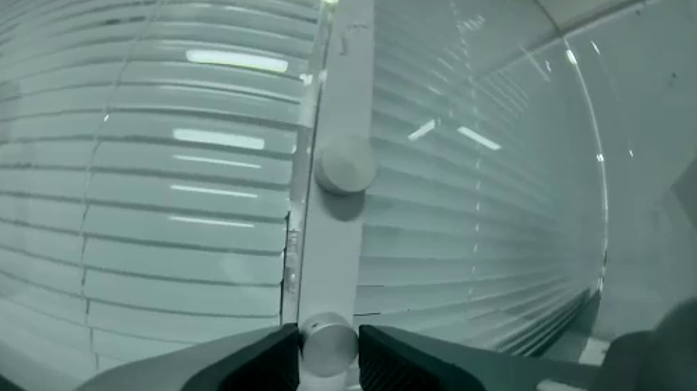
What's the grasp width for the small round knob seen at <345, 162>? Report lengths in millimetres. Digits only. 30
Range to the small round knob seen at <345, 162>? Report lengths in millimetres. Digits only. 101
